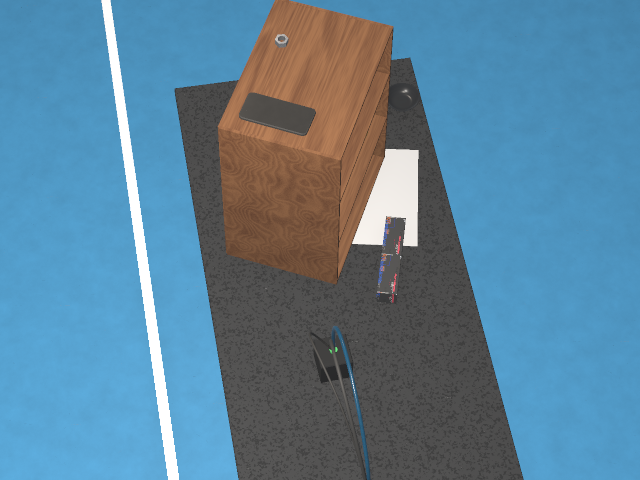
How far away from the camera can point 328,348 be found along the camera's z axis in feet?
12.07

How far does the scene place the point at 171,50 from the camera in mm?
5377

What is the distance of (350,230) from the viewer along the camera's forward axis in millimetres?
3926

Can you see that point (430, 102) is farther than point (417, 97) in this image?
Yes

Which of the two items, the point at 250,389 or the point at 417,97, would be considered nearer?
the point at 250,389

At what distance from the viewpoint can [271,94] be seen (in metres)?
3.55

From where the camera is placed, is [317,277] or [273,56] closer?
[273,56]

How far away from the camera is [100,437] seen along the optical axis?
15.108 feet

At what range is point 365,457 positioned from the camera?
346.1 cm

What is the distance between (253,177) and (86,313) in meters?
1.37

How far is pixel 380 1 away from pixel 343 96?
6.597ft

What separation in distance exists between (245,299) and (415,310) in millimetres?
385

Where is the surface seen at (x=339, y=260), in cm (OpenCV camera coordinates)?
(4.5, 4.7, 387.9)

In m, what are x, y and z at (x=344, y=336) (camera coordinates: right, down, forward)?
(0.054, 0.211, 3.696)

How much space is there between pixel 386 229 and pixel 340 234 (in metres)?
0.19

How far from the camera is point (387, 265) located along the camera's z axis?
3833 millimetres

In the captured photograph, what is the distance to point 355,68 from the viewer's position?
3.60 m
